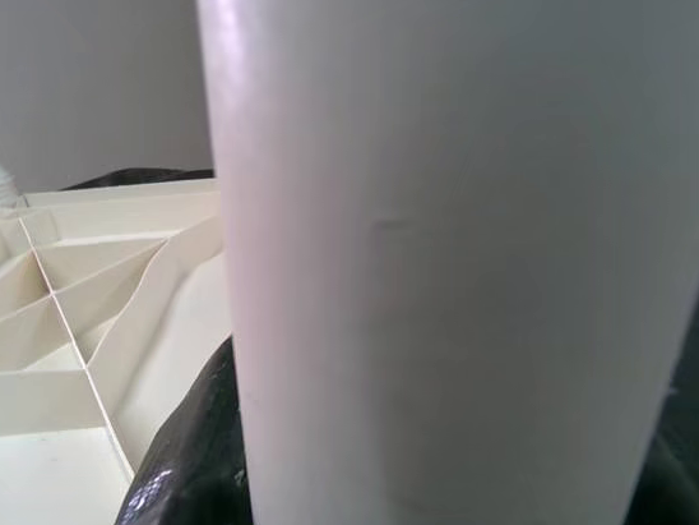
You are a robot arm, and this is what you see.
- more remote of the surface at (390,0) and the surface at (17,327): surface at (17,327)
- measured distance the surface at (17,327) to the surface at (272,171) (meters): 0.325
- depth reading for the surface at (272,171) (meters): 0.053
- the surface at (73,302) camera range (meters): 0.337
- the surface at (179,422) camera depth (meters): 0.065
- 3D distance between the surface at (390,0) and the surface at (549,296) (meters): 0.031
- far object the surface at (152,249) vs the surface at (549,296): surface at (152,249)
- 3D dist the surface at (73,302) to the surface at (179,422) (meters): 0.316
